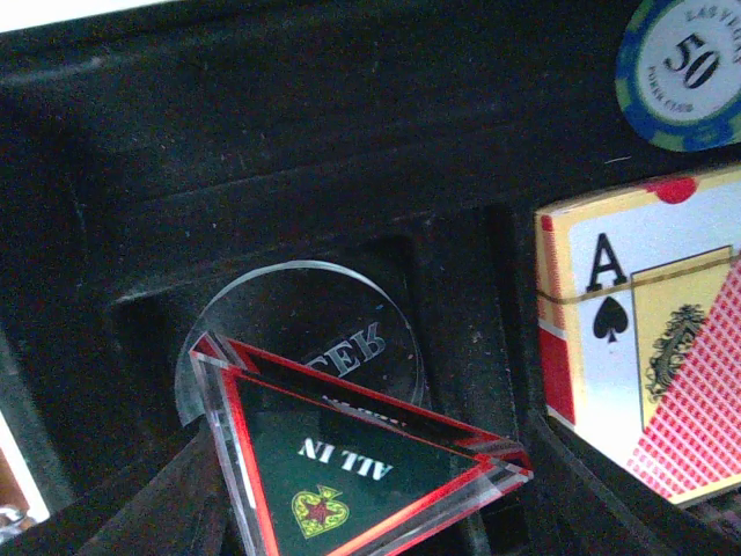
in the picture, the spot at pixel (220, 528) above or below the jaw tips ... below
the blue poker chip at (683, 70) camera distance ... 104 mm
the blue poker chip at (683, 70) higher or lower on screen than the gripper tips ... higher
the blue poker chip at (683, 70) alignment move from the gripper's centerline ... right 70 mm and up 70 mm
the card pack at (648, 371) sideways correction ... right 70 mm
